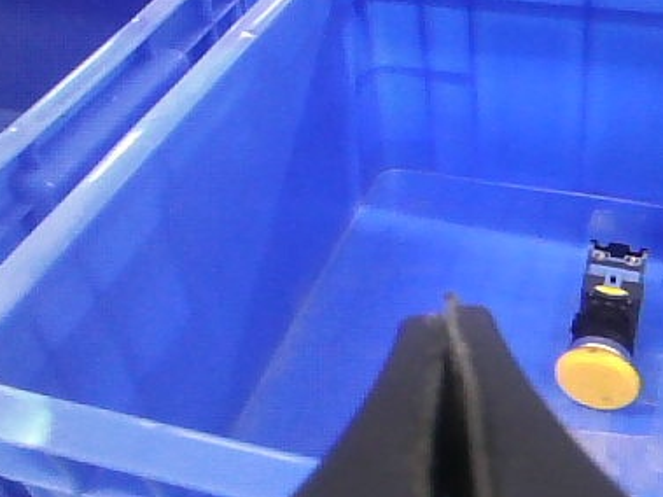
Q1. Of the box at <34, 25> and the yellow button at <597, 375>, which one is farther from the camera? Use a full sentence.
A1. As for the yellow button at <597, 375> and the box at <34, 25>, the farther away is the box.

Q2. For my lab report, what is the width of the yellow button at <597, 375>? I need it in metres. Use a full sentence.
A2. The real-world width of the yellow button at <597, 375> is close to 0.038m.

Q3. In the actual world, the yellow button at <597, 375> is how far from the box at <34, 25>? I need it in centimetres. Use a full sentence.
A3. Measured in 3D, the distance from the yellow button at <597, 375> to the box at <34, 25> is 42.3cm.

